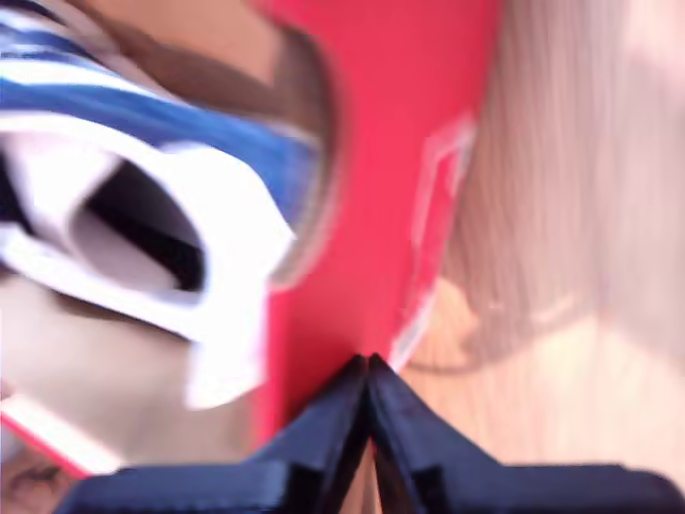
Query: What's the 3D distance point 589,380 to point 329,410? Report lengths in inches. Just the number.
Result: 5.0
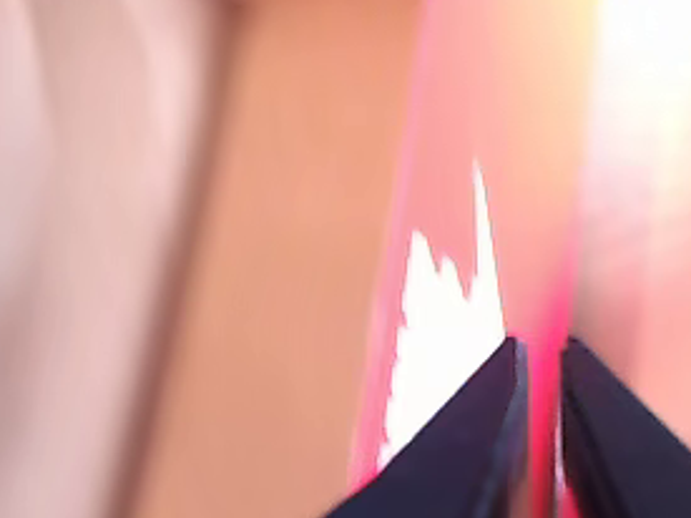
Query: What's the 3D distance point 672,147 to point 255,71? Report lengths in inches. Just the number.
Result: 8.4
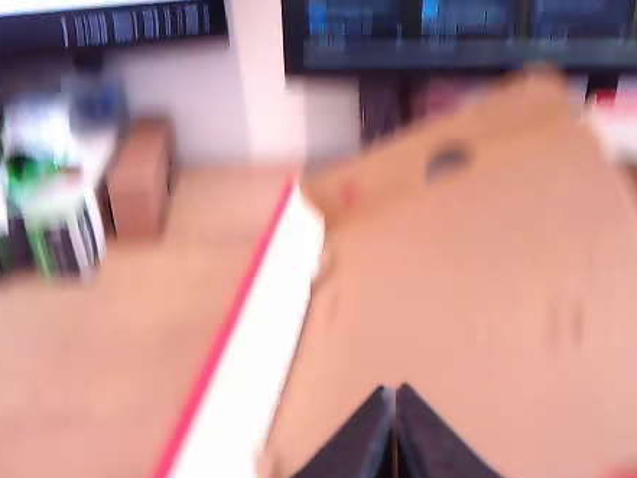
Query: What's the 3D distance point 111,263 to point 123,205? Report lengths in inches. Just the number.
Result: 1.7
